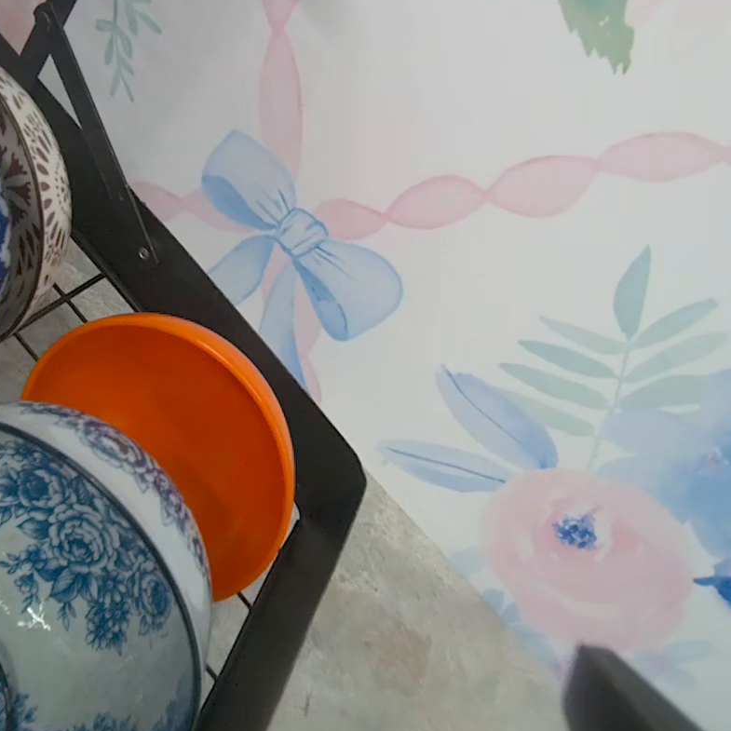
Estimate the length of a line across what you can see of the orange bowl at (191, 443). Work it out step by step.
Actual span ≈ 10.4 cm
Edges: (83, 325), (287, 536)
Span in the image = √((287 - 83)² + (536 - 325)²) = 293 px
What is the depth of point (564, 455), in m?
0.388
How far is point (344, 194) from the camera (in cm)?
37.1
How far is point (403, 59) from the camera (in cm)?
32.9
